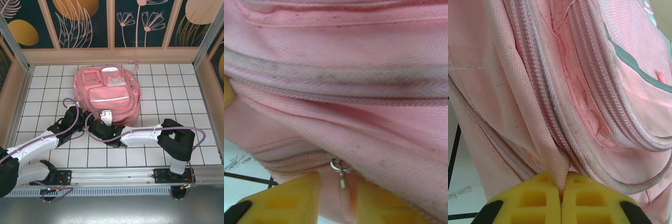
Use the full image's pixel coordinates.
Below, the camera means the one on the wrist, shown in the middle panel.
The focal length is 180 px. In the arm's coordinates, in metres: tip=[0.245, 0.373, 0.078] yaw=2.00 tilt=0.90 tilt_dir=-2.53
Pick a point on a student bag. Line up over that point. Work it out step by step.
Student bag: pixel (369, 46)
Where the gripper would land: (336, 181)
Error right in the image ≈ 0.023 m
Error up in the image ≈ 0.043 m
Image right, in the arm's axes = (cos(yaw), sin(yaw)) = (cos(2.00), sin(2.00)) = (-0.416, 0.909)
Image up, in the arm's axes = (-sin(yaw), cos(yaw)) = (-0.909, -0.416)
Move = error right * image right + error up * image up = 0.023 * (-0.416, 0.909) + 0.043 * (-0.909, -0.416) = (-0.049, 0.003) m
Goal = tip + move = (0.245, 0.373) + (-0.049, 0.003) = (0.196, 0.376) m
Length of the move = sqrt((-0.049)^2 + 0.003^2) = 0.049 m
Lined up before the move (within 0.02 m)? 0.049 >= 0.02, so no
